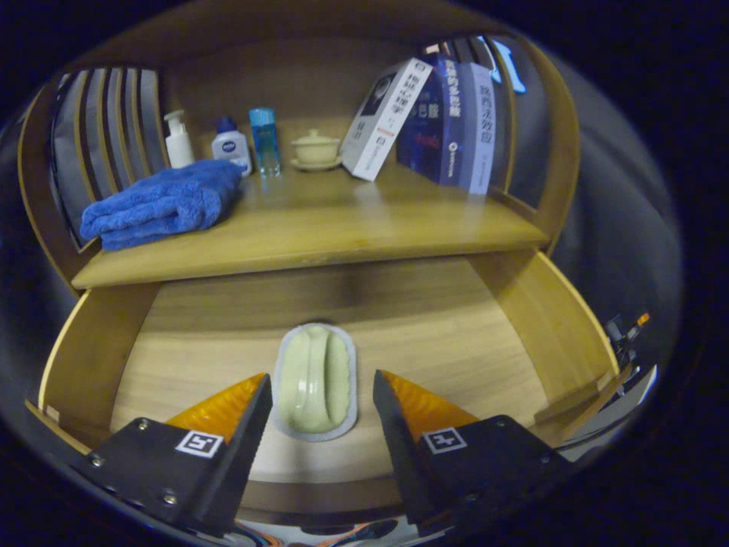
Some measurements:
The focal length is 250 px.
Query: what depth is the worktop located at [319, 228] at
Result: 20.3 centimeters
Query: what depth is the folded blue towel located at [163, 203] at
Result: 15.8 centimeters
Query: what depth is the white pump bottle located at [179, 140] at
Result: 26.6 centimeters
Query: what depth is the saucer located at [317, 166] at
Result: 34.8 centimeters
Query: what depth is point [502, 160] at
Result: 26.7 centimeters
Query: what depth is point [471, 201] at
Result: 28.9 centimeters
